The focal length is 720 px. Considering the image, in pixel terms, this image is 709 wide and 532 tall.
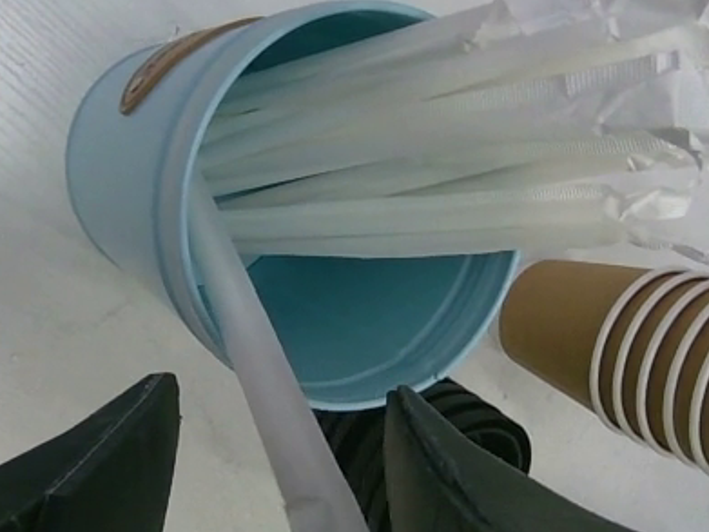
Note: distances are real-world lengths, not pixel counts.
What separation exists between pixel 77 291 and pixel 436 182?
17.5 centimetres

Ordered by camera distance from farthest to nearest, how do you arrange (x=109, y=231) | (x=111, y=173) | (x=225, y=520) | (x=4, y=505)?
1. (x=225, y=520)
2. (x=109, y=231)
3. (x=111, y=173)
4. (x=4, y=505)

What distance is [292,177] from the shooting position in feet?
0.68

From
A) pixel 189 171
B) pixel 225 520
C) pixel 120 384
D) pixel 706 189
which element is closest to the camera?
pixel 189 171

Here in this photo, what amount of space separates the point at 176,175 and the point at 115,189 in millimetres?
63

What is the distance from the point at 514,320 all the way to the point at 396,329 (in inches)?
7.34

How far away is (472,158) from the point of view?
0.613 feet

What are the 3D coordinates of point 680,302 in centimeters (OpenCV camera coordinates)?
(14.3, 1.6, 32.3)

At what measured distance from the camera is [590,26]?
0.14 m

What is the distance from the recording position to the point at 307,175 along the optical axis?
206mm

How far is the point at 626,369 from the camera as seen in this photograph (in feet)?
1.08

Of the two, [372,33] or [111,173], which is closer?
[372,33]

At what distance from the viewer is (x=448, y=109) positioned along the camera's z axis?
0.16 m

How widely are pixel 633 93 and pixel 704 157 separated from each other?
3.2 centimetres

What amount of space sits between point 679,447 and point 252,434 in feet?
0.65

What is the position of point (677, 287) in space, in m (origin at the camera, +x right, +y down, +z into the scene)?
(0.148, 0.011, 0.337)

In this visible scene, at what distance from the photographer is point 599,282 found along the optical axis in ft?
1.20

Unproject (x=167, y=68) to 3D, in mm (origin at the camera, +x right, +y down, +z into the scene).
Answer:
(-53, -56, 204)

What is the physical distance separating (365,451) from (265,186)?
0.15m

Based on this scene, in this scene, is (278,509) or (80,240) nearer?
(80,240)

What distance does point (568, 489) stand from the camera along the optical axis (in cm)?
49.5

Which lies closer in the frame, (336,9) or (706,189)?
(336,9)

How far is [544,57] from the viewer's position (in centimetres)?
14.4
